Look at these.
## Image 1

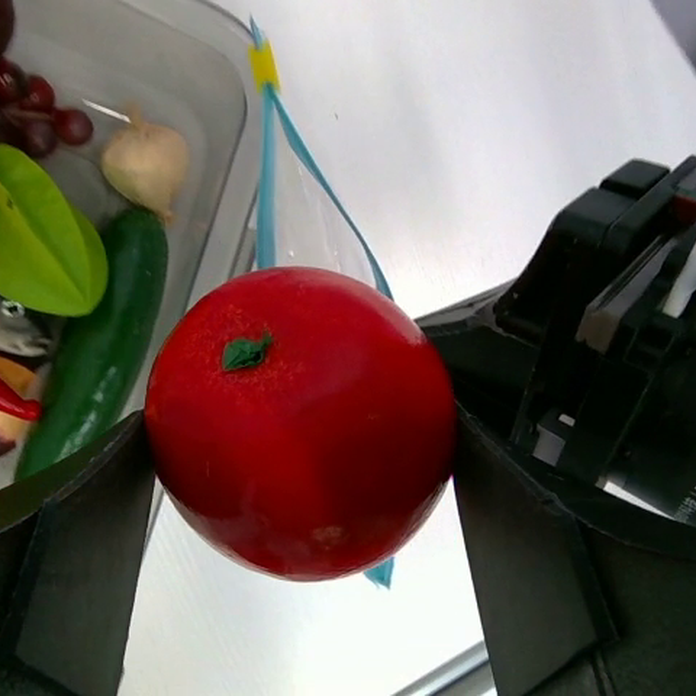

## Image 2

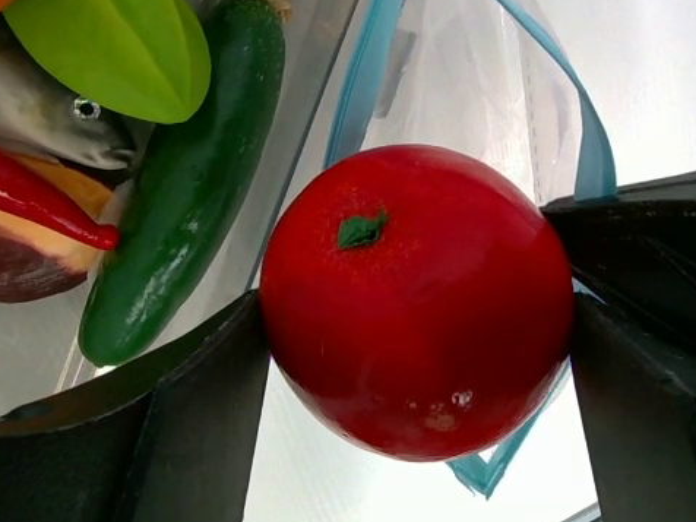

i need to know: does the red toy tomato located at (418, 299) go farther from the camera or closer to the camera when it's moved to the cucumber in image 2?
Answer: farther
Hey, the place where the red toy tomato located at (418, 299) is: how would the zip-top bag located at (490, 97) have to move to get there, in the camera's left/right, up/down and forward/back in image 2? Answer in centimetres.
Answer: left 4, down 9, back 22
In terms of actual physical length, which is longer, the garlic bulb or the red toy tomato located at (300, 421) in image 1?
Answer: red toy tomato
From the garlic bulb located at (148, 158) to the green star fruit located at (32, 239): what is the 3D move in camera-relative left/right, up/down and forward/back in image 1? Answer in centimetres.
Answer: left 4, down 5, back 4
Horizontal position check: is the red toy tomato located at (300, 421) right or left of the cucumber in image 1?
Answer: right
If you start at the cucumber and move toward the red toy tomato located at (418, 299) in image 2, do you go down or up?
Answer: down
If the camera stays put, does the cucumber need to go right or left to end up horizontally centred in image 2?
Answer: right
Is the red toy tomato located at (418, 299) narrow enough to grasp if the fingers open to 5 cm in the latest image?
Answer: nope
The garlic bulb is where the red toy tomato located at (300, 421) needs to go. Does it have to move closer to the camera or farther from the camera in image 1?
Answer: farther
